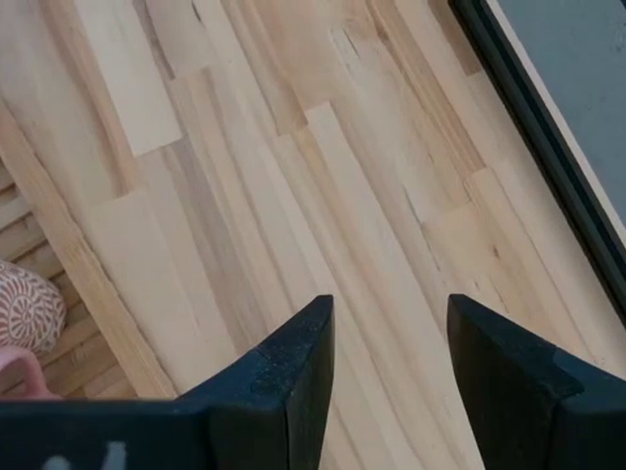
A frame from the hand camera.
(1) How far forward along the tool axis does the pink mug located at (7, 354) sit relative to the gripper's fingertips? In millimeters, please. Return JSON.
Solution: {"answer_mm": 104}
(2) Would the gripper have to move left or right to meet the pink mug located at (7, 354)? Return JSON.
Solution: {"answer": "left"}
